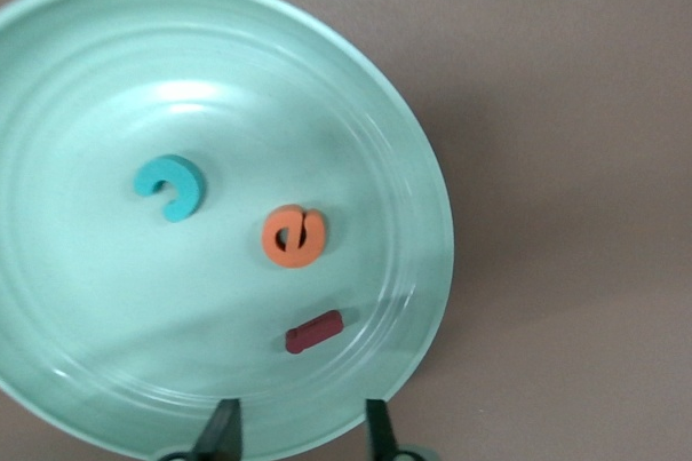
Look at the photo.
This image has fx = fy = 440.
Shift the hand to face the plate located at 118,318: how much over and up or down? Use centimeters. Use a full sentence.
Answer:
To face the plate located at 118,318 head-on, the hand should translate 8.3 centimetres left and 3.2 centimetres up.
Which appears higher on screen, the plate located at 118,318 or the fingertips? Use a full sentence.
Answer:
The plate located at 118,318 is higher in the shot.
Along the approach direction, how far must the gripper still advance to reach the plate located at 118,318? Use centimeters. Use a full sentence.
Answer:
Along where the gripper points, the separation between its tips and the plate located at 118,318 is 3.2 centimetres.
